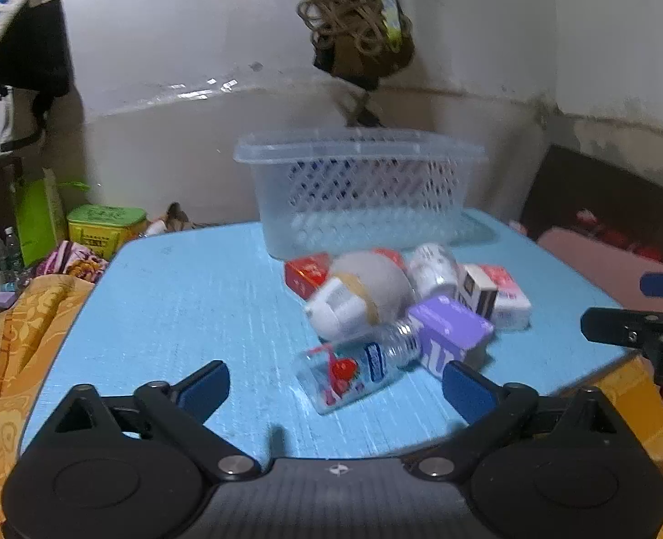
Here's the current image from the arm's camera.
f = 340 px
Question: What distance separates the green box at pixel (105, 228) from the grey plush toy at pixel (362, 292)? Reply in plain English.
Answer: They're about 991 millimetres apart.

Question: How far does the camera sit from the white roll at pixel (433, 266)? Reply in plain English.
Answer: Maybe 284 millimetres.

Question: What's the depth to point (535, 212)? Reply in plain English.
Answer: Approximately 1209 millimetres.

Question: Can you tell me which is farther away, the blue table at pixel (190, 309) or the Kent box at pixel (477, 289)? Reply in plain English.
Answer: The blue table is farther.

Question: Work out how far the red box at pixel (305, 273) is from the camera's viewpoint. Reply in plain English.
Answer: 305 millimetres or so.

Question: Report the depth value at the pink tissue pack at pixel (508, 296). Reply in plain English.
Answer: Approximately 263 millimetres.

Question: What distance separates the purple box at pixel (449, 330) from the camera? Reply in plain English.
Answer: Maybe 210 millimetres.

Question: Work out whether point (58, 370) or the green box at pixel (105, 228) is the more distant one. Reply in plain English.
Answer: That would be the green box at pixel (105, 228).

